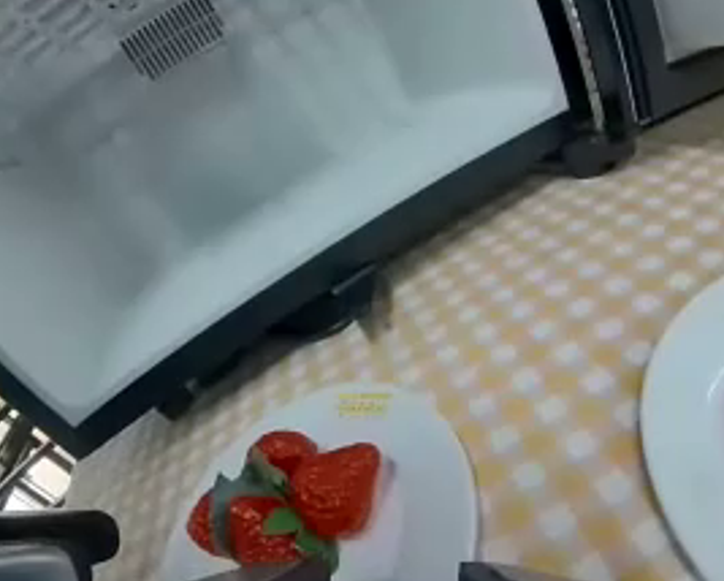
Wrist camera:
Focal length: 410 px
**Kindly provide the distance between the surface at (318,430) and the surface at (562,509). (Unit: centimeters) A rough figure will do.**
around 12 centimeters

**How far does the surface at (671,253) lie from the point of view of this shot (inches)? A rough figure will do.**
around 7 inches

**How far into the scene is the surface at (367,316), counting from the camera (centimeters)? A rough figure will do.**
around 26 centimeters

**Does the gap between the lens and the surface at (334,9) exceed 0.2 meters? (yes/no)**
yes

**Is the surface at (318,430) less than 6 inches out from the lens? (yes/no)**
no

